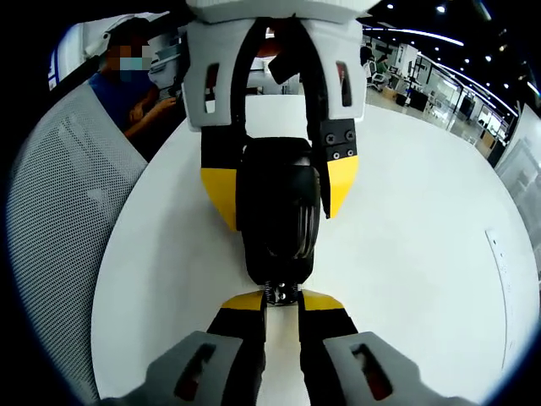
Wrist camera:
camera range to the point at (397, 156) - 24.8 centimeters
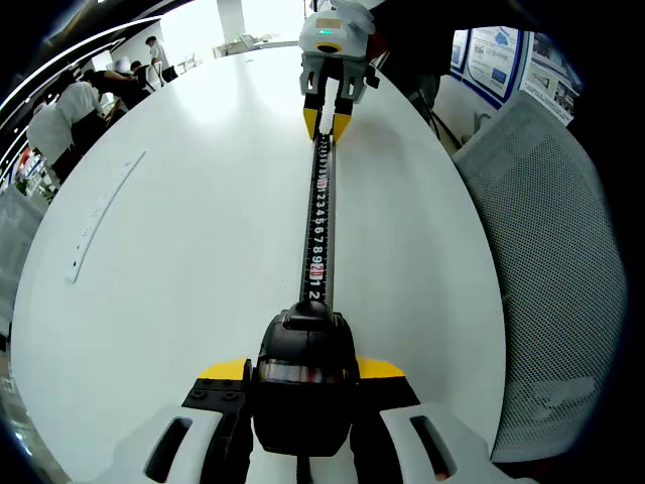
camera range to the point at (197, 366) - 14.6 centimeters
